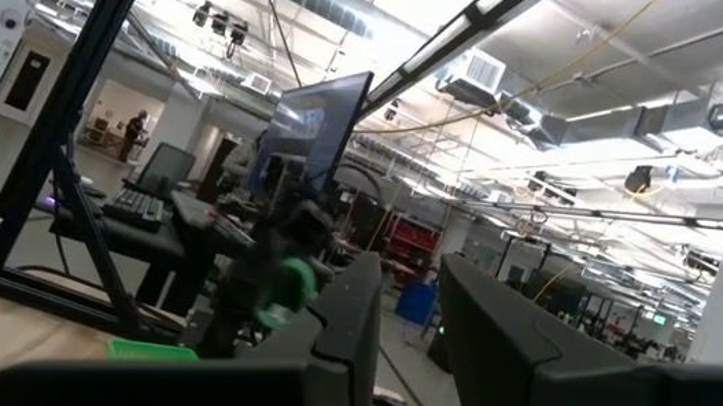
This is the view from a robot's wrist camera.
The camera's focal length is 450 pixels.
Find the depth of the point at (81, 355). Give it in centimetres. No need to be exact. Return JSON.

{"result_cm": 60}

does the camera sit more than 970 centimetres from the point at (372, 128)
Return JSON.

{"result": false}

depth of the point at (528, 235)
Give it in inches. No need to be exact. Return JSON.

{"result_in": 226}

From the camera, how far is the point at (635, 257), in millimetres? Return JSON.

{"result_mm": 5498}

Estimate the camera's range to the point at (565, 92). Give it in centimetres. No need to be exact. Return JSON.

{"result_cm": 421}

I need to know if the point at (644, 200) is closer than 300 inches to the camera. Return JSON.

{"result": true}

